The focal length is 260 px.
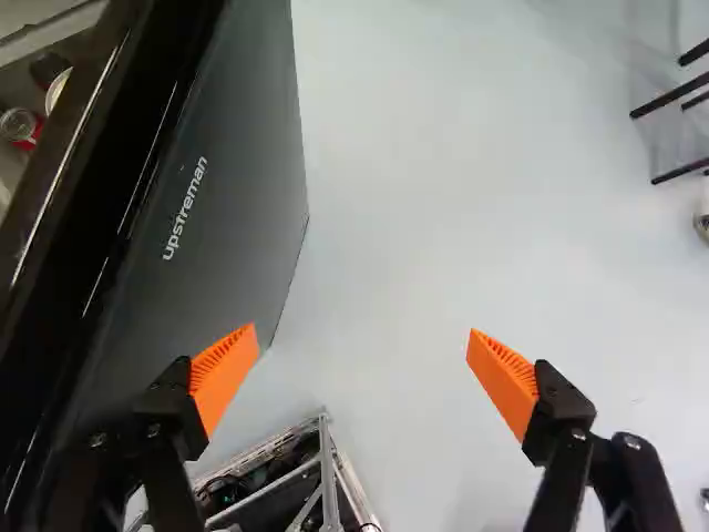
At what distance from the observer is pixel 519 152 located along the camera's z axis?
3.643 feet

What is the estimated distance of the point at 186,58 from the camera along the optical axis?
0.454ft

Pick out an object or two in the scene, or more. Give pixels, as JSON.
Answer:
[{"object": "dark door panel", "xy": [223, 238]}, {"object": "red can", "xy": [19, 124]}]

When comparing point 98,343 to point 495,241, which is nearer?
point 98,343

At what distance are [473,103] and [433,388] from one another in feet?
3.739

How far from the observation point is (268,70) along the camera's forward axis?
0.756 feet

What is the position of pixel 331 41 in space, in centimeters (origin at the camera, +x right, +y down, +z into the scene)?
(-12.4, -89.9, 100.4)

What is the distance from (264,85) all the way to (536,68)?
1484 millimetres

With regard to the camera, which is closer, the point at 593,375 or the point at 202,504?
the point at 202,504

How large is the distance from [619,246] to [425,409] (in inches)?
44.83

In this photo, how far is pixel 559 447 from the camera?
98 mm

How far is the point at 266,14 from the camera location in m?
0.199

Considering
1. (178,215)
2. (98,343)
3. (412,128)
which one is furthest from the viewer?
(412,128)

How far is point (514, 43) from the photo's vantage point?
115.4cm

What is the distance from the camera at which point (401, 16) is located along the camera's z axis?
1064 millimetres

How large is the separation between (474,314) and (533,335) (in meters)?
0.270

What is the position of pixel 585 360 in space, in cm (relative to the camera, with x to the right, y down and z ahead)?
(91.0, 34.8, 107.8)

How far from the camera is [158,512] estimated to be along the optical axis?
3.02 inches
